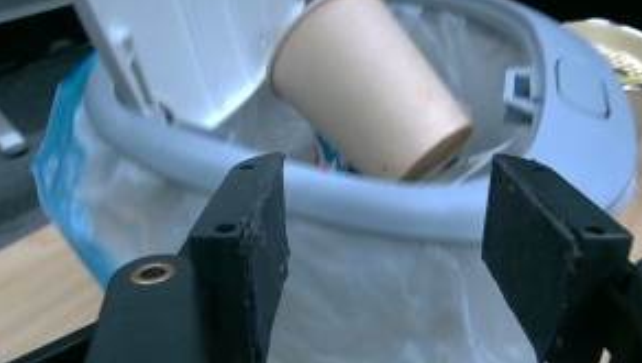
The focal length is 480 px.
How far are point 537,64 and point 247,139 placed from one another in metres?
0.138

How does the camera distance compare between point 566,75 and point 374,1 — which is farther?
point 374,1

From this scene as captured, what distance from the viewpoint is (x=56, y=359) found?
0.217 feet

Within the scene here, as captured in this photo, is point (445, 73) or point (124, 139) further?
point (445, 73)

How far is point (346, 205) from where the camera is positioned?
134 millimetres

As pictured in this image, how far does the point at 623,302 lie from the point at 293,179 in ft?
0.294

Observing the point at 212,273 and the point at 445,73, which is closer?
the point at 212,273

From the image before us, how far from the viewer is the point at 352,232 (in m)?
0.135

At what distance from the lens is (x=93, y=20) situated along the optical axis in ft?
0.470

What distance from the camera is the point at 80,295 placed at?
0.407 metres

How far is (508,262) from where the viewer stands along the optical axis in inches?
3.78

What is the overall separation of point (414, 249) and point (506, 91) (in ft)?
0.302

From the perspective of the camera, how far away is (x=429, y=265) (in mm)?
136

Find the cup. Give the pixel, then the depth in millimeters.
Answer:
(372,80), 207 millimeters

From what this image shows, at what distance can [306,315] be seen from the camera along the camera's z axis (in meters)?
0.151

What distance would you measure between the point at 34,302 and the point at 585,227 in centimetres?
44.0

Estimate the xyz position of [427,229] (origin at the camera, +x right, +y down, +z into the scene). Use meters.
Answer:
(0.030, 0.014, 0.131)

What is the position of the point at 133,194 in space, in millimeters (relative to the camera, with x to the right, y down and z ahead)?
(-61, 5, 161)
